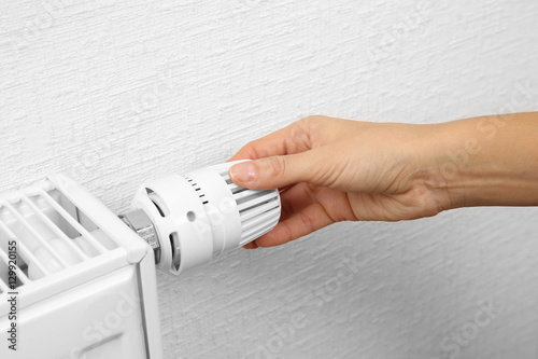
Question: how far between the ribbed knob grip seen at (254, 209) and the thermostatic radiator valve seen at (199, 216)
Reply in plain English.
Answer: They're about 5 cm apart.

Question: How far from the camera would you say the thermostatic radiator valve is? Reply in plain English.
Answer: 56 cm.

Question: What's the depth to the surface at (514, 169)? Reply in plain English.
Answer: That's 66 cm.

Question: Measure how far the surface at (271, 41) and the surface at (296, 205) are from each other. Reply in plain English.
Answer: About 12 cm.

